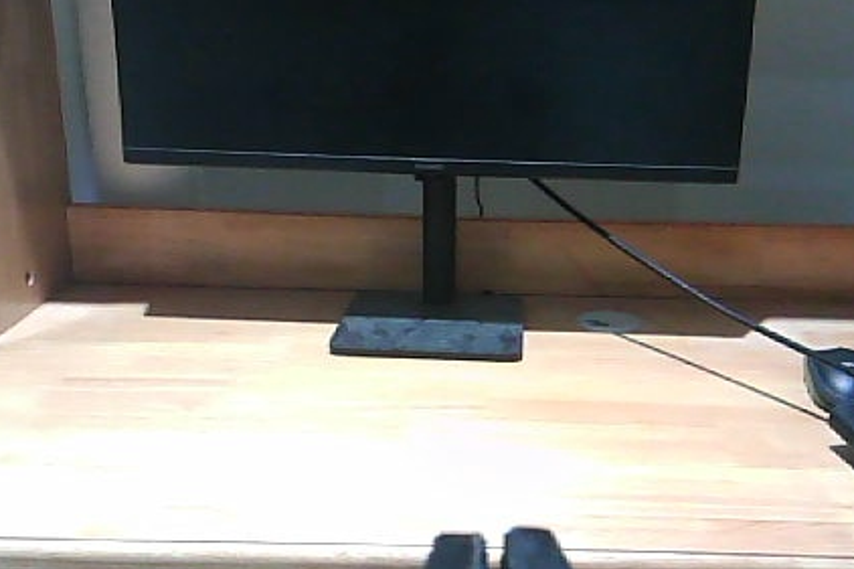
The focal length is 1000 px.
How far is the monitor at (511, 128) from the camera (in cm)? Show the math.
Physical size ≈ 52.7 cm
Endpoints: (122, 128), (743, 128)
Size in the image = 743 - 122 = 621 px
Depth = focal length · physical size / size in the image = 1000 · 52.7 / 621 = 84.9 cm
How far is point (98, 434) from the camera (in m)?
0.692
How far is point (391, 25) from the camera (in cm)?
83.1
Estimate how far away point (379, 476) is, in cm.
65.9
